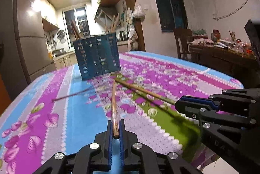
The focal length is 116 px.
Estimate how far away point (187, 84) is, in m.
0.244
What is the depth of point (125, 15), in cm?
179.7
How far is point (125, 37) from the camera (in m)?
2.016
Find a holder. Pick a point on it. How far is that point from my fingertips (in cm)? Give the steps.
Where the fingertips would meet: pixel (114, 122), depth ≈ 13.1 cm
Holder: pixel (97, 57), depth ≈ 36.7 cm
Ahead = object depth − fingertip depth = 36.7 − 13.1 = 23.6 cm
Right of the fingertips ≈ -6.0 cm
Down from the fingertips ≈ -15.3 cm
Distance = √(ahead² + right² + down²) = √(23.6² + (-6.0)² + (-15.3)²) = 28.8 cm
